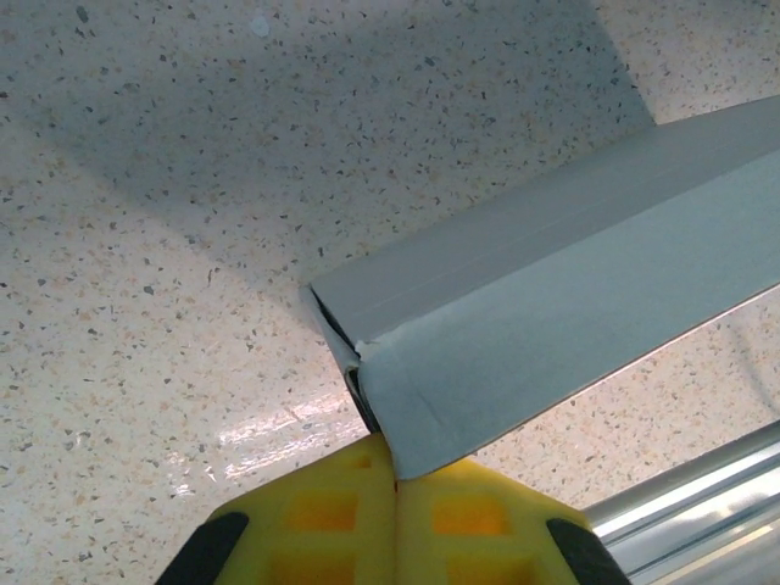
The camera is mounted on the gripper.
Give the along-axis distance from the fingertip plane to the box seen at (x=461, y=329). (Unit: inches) 0.5
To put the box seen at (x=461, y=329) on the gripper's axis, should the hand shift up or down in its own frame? up
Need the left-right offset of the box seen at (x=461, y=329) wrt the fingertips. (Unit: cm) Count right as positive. 1.2
